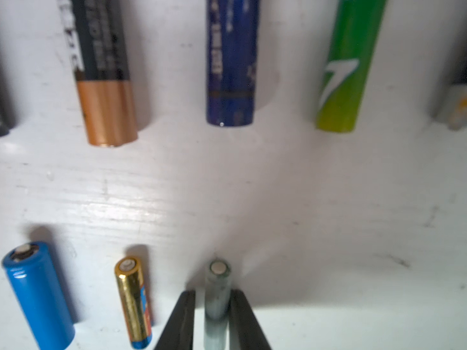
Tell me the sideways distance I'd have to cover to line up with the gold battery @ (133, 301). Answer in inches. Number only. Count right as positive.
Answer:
-1.2
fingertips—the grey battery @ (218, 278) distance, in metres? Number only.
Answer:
0.022
